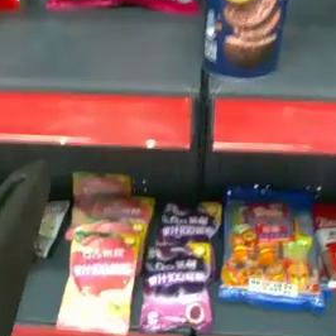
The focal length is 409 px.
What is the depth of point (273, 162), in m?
0.749
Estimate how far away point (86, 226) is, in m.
0.723
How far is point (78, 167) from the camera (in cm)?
77.8
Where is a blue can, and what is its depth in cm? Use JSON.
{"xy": [245, 13], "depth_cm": 30.0}
